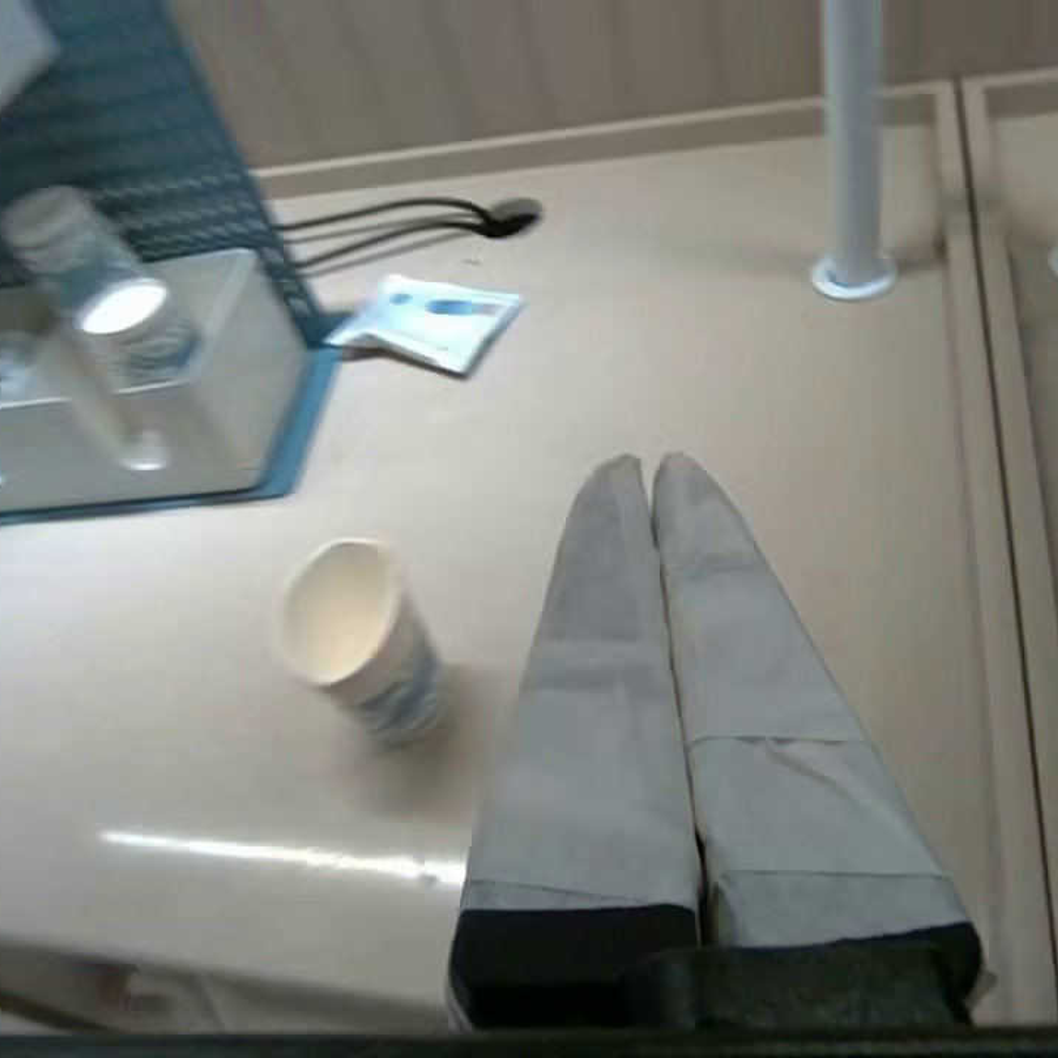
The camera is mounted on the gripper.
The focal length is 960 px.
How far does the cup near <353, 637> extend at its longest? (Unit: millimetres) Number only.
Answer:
104
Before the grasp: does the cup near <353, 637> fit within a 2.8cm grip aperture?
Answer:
No
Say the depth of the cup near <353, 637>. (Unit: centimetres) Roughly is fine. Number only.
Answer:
46
